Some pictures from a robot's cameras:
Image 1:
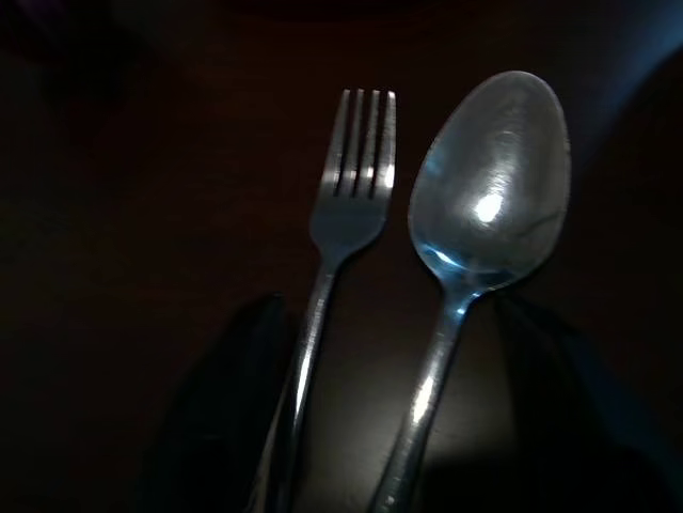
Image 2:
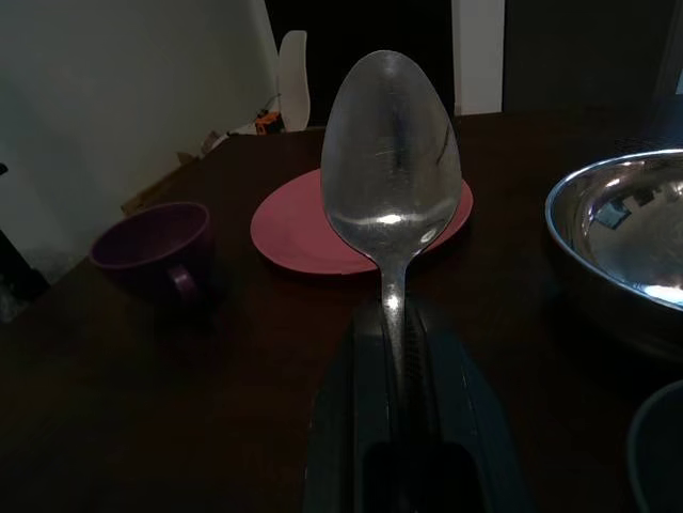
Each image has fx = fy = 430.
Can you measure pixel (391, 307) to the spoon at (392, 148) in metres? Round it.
0.05 meters

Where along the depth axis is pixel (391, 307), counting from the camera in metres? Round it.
0.11 meters

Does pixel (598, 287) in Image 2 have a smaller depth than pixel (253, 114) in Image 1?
no

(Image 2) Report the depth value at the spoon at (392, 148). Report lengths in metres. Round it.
0.13 meters

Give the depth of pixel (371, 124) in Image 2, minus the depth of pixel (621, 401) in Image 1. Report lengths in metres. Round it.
0.07 meters

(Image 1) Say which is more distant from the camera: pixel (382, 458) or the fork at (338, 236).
the fork at (338, 236)

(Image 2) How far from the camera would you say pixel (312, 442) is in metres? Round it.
0.07 meters

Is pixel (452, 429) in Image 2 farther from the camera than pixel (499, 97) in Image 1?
no

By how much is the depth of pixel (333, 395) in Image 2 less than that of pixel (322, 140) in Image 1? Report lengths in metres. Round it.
0.06 meters

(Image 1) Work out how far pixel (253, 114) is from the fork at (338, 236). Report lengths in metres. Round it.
0.06 meters

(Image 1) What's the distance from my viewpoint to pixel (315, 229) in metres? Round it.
0.12 meters

